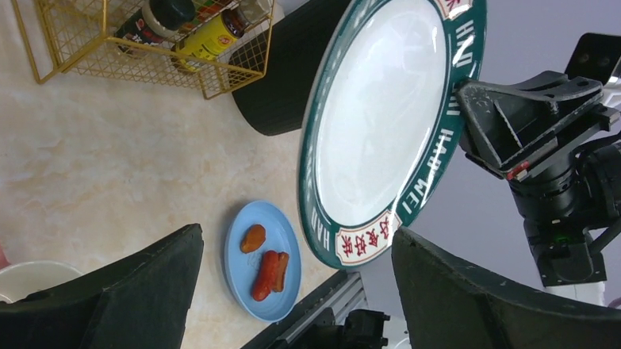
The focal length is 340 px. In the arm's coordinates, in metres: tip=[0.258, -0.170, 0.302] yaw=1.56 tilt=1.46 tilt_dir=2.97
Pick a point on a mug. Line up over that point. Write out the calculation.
Mug: pixel (1, 281)
Spot straight below the gripper: (16, 302)
Gap right in the image ~ -0.041 m
Gap up in the image ~ -0.002 m
Image right, in the arm's axes = (cos(yaw), sin(yaw)) = (cos(1.56), sin(1.56)) = (0.011, 1.000)
Image up, in the arm's axes = (-sin(yaw), cos(yaw)) = (-1.000, 0.011)
Move = gap right * image right + gap up * image up = -0.041 * (0.011, 1.000) + (-0.002) * (-1.000, 0.011) = (0.002, -0.041) m
Target = tip + move = (0.258, -0.170) + (0.002, -0.041) = (0.260, -0.211) m
Distance to move = sqrt(0.002**2 + (-0.041)**2) = 0.041 m
Lined up before moving (within 0.02 m)? 0.041 >= 0.02, so no
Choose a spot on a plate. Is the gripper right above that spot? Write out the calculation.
Plate: pixel (270, 309)
Spot straight below the gripper: (16, 302)
Gap right in the image ~ 0.346 m
Gap up in the image ~ 0.045 m, ignoring height (the point only appears below the landing spot because of the viewpoint)
Image right, in the arm's axes = (cos(yaw), sin(yaw)) = (cos(1.56), sin(1.56)) = (0.011, 1.000)
Image up, in the arm's axes = (-sin(yaw), cos(yaw)) = (-1.000, 0.011)
Move = gap right * image right + gap up * image up = 0.346 * (0.011, 1.000) + 0.045 * (-1.000, 0.011) = (-0.041, 0.346) m
Target = tip + move = (0.258, -0.170) + (-0.041, 0.346) = (0.217, 0.176) m
Distance to move = sqrt((-0.041)**2 + 0.346**2) = 0.348 m
Lined up (within 0.02 m)? 0.348 >= 0.02, so no
